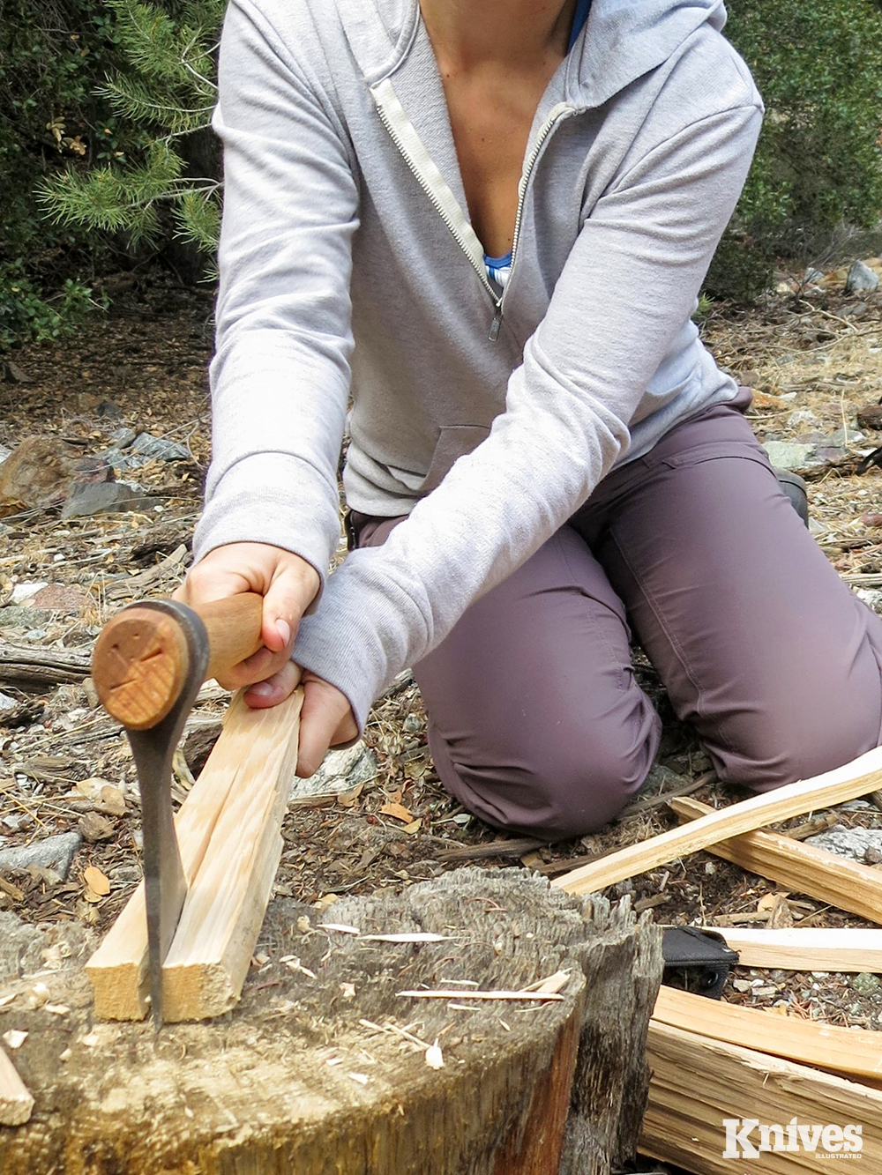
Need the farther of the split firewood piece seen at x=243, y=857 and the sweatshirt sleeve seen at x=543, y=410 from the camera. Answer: sweatshirt sleeve
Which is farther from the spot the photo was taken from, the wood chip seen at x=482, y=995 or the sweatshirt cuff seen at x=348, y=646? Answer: sweatshirt cuff
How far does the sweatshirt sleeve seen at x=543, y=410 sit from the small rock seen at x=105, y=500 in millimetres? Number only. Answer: 1086
